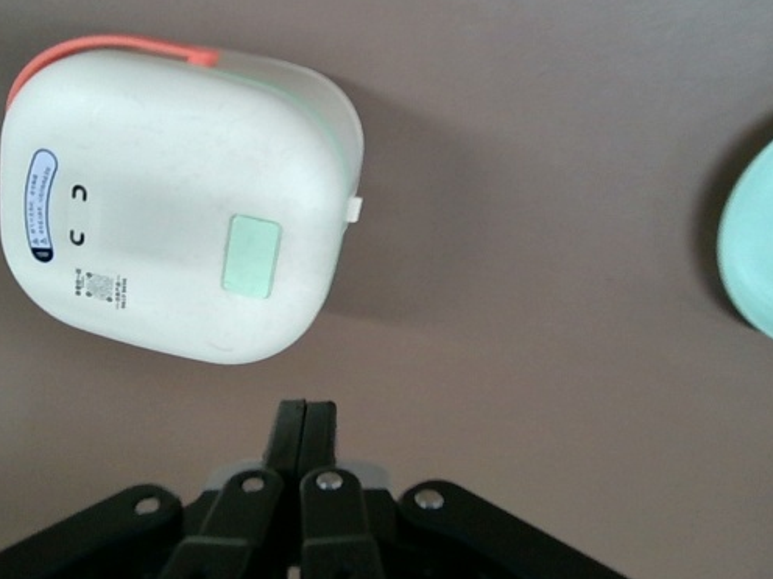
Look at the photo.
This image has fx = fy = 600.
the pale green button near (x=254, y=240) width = 2.5 cm
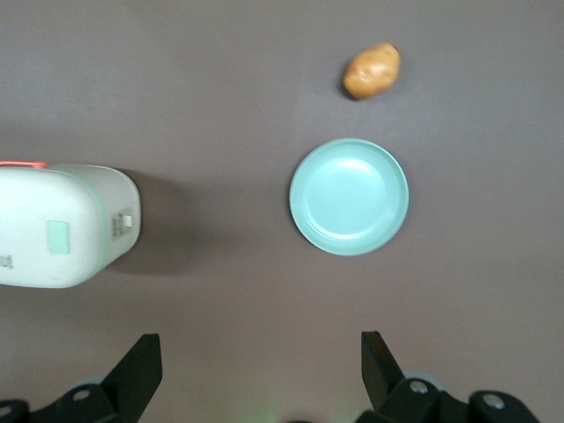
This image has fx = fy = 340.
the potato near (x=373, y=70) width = 6.4 cm
